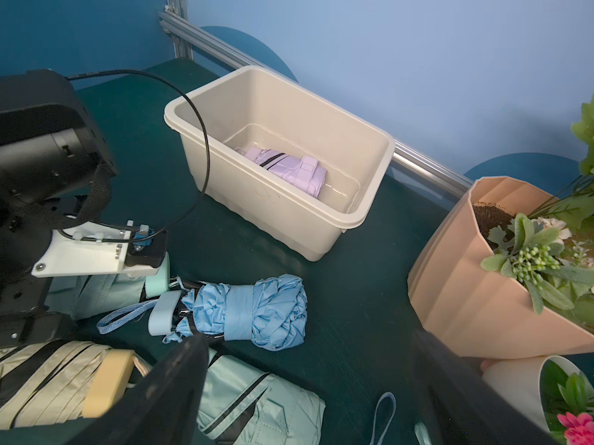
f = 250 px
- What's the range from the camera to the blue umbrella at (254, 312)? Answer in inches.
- Depth: 11.8 inches.
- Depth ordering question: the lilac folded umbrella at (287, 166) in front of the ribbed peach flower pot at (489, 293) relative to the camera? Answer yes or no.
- no
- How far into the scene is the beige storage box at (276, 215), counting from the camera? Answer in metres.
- It's 0.357 metres away.
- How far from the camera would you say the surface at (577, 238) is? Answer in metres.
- Roughly 0.264 metres from the viewpoint.
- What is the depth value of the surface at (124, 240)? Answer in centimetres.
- The surface at (124, 240) sits about 22.4 centimetres away.
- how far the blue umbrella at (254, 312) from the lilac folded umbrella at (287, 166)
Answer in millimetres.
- Close to 256 millimetres.
